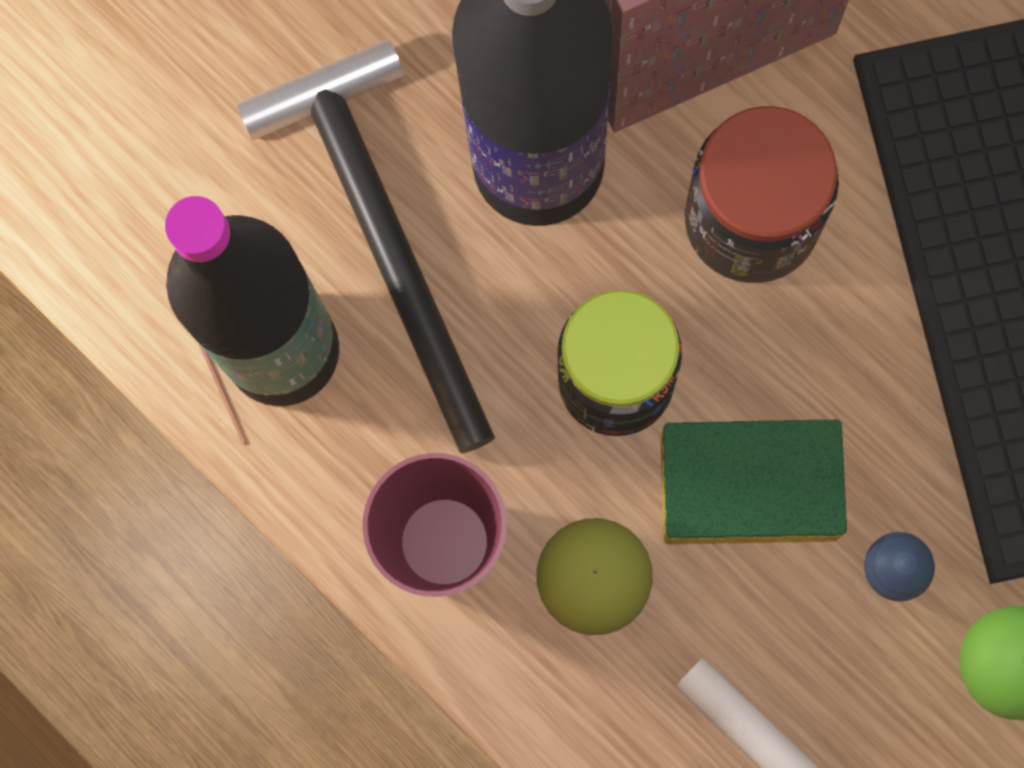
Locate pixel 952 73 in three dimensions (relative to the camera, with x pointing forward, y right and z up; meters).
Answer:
(1.270, 0.291, 0.205)

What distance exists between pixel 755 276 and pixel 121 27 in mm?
461

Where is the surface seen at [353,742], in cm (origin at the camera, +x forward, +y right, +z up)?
(191.4, -15.8, -35.6)

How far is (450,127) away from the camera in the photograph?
1.287 m

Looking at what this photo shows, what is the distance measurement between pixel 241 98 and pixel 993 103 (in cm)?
49.9

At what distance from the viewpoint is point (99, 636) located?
1.942m

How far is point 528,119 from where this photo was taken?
1.060 m

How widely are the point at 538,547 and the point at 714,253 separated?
0.716 feet

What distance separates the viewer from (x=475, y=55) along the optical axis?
40.73 inches

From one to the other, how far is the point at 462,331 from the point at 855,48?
32.6 centimetres

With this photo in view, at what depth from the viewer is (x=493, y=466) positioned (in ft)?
4.077

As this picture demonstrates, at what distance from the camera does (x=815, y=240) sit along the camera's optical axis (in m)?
1.213

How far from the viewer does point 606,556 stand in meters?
1.164

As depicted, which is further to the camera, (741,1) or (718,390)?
(718,390)

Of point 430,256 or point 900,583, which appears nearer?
point 900,583

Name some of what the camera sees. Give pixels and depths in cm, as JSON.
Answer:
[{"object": "jar", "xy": [760, 194], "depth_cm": 115.9}, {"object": "ball", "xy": [899, 566], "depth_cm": 118.0}]

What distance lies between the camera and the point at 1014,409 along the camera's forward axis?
122.6 centimetres
